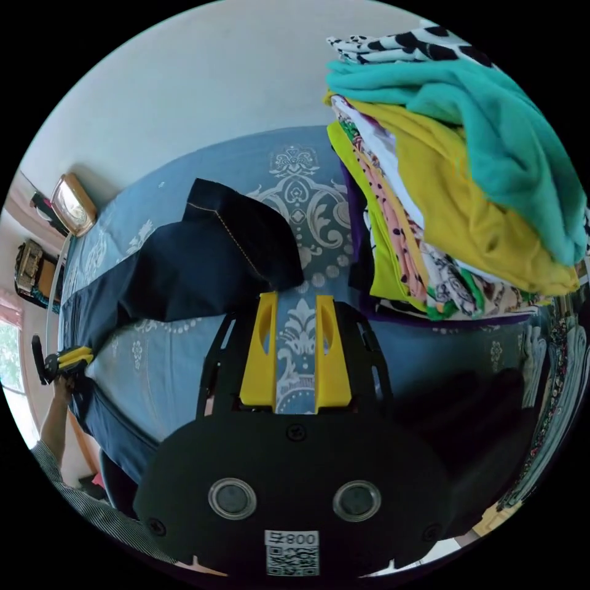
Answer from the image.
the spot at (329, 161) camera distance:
30.5 cm
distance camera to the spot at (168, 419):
24.2 cm
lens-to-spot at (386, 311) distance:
18.6 cm
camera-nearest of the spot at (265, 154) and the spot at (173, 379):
The spot at (173, 379)
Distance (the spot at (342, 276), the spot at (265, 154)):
36.0 cm
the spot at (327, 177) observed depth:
29.4 cm
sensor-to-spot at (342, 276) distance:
24.9 cm
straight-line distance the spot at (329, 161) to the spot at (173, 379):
55.7 cm
